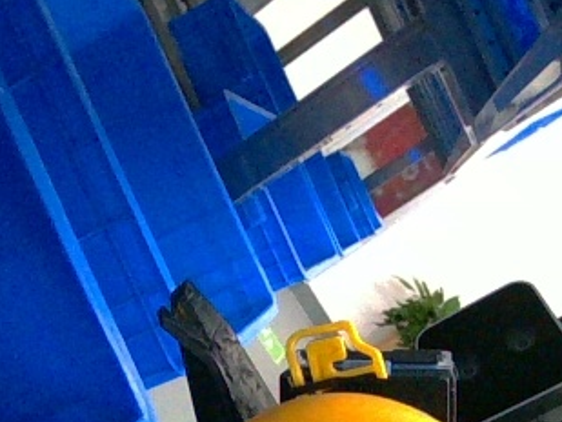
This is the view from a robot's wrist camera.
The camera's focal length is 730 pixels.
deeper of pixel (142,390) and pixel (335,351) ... Pixel (142,390)
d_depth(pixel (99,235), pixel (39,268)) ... 163 mm
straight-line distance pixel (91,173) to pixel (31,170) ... 162 mm
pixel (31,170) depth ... 431 mm
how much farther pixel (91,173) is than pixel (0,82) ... 151 mm
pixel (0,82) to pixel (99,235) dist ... 180 mm
